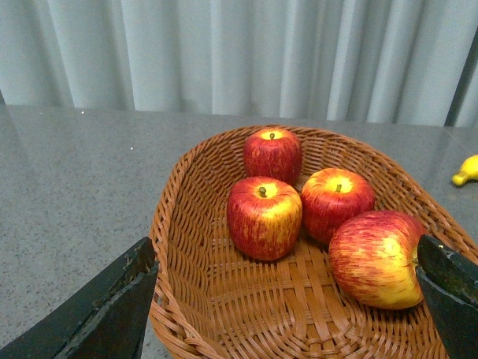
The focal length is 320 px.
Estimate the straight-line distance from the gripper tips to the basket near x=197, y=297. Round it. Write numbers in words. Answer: Fifteen centimetres.
